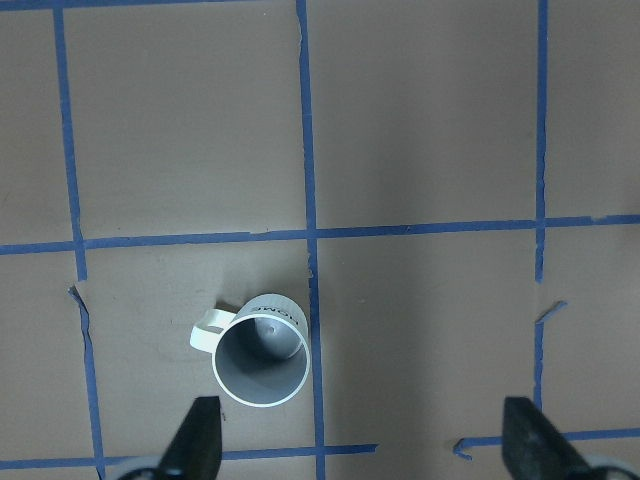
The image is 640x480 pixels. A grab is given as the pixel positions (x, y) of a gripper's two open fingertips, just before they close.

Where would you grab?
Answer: [[280, 333], [305, 301]]

